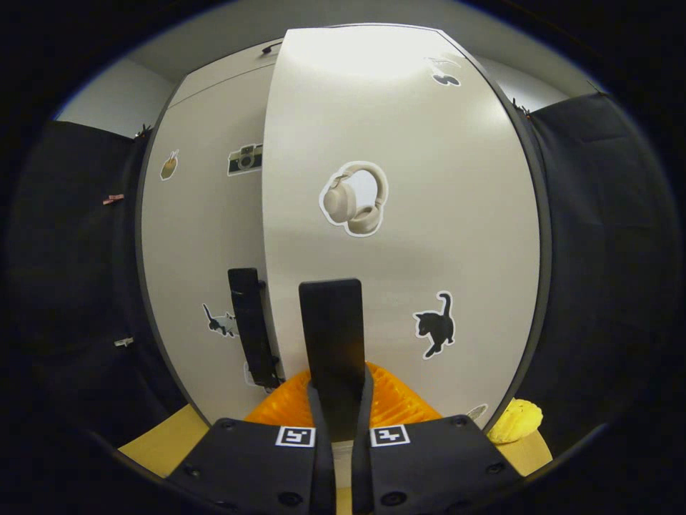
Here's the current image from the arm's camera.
Out of the surface at 185,145 and the surface at 366,174, closest to the camera is the surface at 366,174.
In camera coordinates, the surface at 304,120 has a depth of 13.9 centimetres.
From where the picture was taken, the surface at 186,314 is about 22.8 centimetres away.
From the camera's viewpoint, the farther of the surface at 191,300 and the surface at 432,260 is the surface at 191,300.
